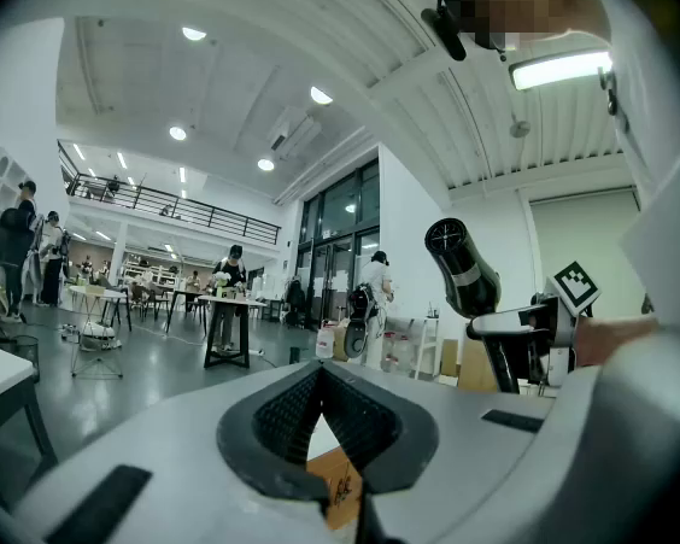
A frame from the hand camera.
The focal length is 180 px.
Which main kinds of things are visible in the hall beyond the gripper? People, tables, chairs, ceiling lights, a railing and tall windows
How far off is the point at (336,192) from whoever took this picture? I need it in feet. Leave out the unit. 18.1
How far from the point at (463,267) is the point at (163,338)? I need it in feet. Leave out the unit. 10.9
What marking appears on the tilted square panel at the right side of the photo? It bears a black-and-white blocky pattern resembling a fiducial marker.
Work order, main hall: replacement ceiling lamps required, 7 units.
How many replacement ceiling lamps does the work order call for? The work order calls for 7 units.
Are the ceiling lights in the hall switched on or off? Switched on
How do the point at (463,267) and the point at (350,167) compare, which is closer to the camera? point at (463,267)
